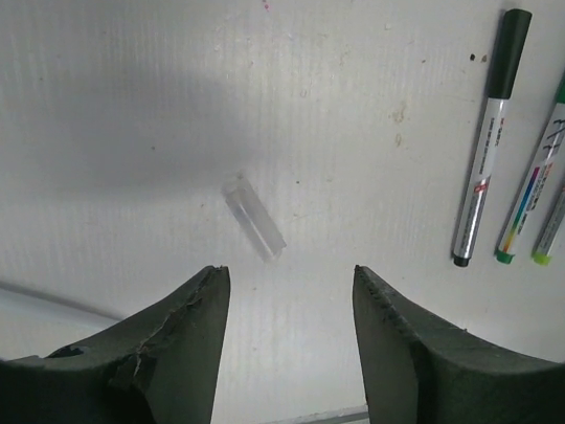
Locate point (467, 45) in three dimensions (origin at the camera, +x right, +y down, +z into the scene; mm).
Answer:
(93, -83, 206)

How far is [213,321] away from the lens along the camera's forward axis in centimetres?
12.2

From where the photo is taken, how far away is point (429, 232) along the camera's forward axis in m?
0.243

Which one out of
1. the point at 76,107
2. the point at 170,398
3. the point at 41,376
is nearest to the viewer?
the point at 41,376

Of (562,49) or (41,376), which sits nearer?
(41,376)

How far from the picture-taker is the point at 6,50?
0.524 feet

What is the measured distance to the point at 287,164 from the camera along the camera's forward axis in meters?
0.205

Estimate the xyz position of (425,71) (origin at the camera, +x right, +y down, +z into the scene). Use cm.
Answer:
(7.1, -7.0, 20.5)

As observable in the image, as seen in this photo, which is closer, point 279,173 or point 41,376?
point 41,376

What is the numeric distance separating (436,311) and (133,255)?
0.193 metres

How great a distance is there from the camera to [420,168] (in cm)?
22.5

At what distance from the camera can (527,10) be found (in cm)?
20.7

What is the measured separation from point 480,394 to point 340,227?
0.179 m

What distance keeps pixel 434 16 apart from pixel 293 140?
0.089 m

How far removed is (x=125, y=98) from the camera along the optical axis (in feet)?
0.577

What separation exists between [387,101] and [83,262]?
16.9cm

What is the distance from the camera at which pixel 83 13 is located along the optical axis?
0.161m

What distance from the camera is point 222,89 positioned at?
0.184 meters

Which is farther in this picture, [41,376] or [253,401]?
[253,401]

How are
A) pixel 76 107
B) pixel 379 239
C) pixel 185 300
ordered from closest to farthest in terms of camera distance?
pixel 185 300 → pixel 76 107 → pixel 379 239

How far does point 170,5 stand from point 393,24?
3.97 inches

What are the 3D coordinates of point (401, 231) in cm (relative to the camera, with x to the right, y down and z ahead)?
(6.9, 1.2, 23.7)

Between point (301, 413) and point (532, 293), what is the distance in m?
0.183
